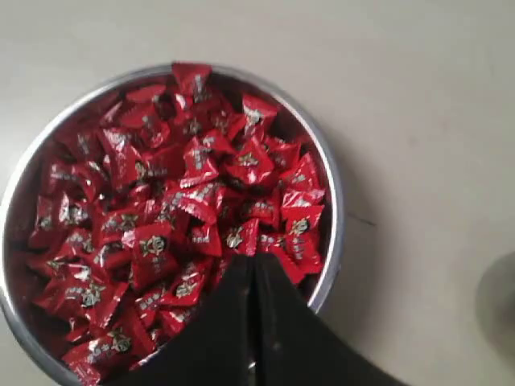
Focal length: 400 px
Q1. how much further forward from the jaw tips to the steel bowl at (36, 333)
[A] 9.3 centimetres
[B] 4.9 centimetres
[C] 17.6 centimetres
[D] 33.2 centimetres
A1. A

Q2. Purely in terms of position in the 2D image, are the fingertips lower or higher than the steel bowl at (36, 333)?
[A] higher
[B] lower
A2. A

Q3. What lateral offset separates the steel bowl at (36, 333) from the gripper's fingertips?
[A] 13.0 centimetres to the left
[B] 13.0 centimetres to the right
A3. A

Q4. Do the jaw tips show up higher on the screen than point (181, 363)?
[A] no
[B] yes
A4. B

